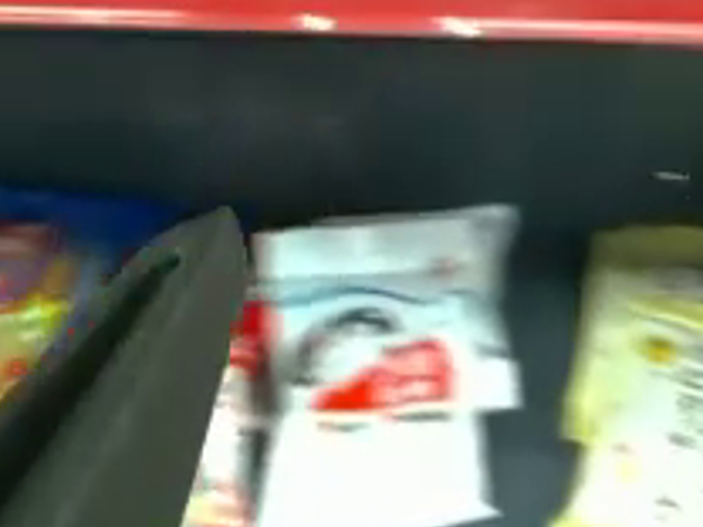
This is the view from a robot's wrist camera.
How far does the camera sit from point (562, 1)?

~31 centimetres

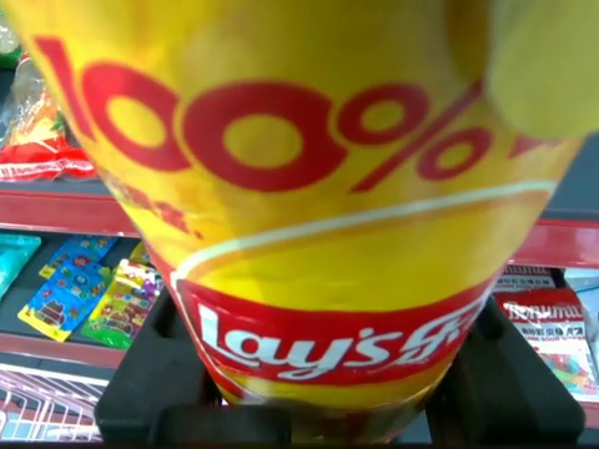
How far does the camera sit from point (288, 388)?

~7 centimetres

